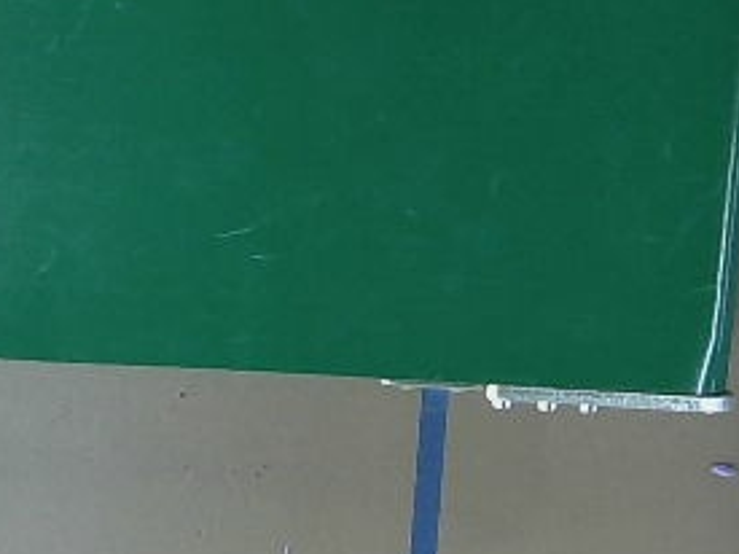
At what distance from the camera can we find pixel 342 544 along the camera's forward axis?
47.2 centimetres

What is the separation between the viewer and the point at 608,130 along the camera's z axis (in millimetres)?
381

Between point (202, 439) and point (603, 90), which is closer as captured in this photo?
point (603, 90)

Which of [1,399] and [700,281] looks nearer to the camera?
[700,281]

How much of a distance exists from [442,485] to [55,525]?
143 millimetres

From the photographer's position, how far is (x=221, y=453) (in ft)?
1.52

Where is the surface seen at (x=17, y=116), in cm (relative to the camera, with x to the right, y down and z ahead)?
(-10.4, -4.8, 37.7)

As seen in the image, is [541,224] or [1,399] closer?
[541,224]

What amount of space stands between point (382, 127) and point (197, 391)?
13.7 cm

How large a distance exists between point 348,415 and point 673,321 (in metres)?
0.13

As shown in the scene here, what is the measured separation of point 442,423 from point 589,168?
0.13 metres

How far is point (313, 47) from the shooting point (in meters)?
0.38

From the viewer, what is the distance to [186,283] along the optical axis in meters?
0.39

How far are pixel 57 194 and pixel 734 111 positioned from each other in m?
0.21

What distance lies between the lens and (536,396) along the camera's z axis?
0.39m

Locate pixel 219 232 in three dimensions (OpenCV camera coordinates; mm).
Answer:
(-46, -14, 383)

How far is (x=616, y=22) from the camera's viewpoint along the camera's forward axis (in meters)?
0.38

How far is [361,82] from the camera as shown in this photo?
377mm

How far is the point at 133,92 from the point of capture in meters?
0.38

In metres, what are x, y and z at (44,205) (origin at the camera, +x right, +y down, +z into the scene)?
(-0.097, -0.022, 0.381)

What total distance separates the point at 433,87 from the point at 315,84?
0.04 m
